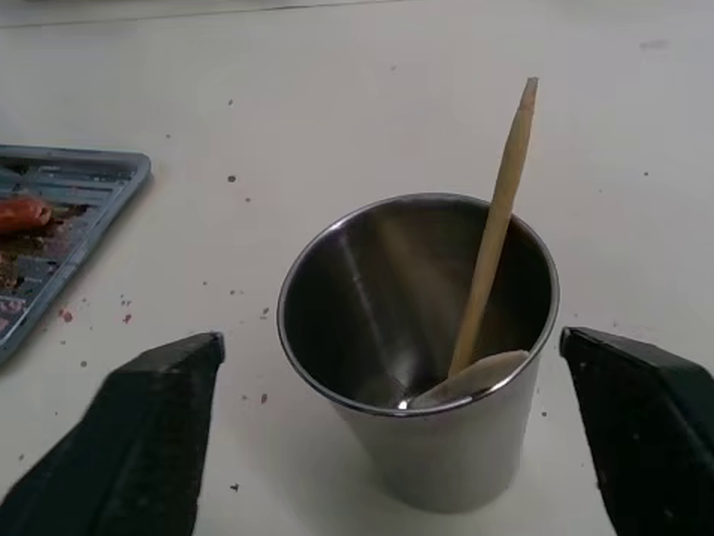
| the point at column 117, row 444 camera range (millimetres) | 64 |
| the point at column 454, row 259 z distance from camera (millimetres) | 168 |
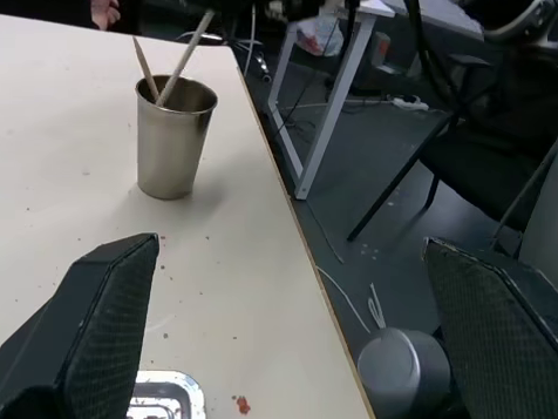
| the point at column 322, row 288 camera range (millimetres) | 328 |
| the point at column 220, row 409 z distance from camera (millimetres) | 232 |
